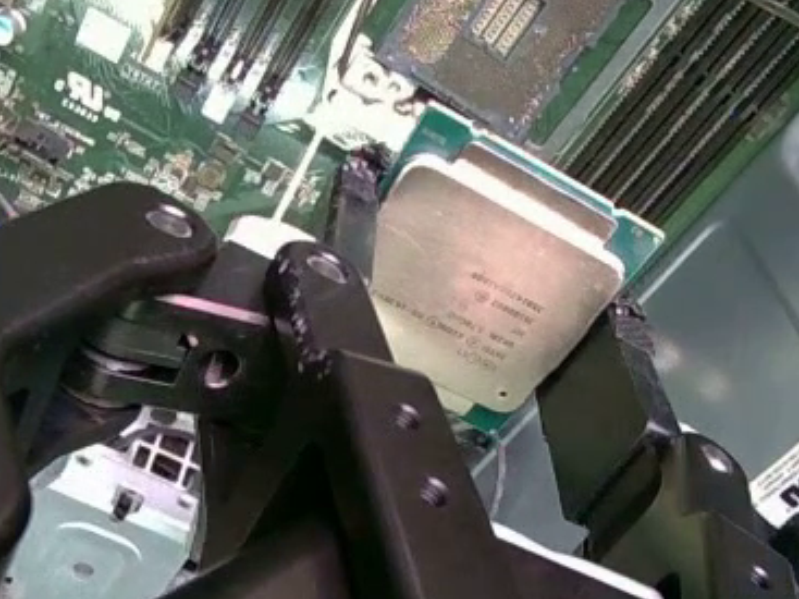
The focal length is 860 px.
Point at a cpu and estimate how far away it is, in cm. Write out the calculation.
Pixel: (508, 258)
Endpoints: (376, 211), (581, 336)
Apparent span = sqrt((581 - 376)^2 + (336 - 211)^2) = 240 px
Physical span ≈ 4.2 cm
Distance from the camera = focal length * physical span / apparent span = 860 * 4.2 / 240 = 15.1 cm
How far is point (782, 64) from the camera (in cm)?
25.0
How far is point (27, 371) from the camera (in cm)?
8.3
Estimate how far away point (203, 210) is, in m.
0.282
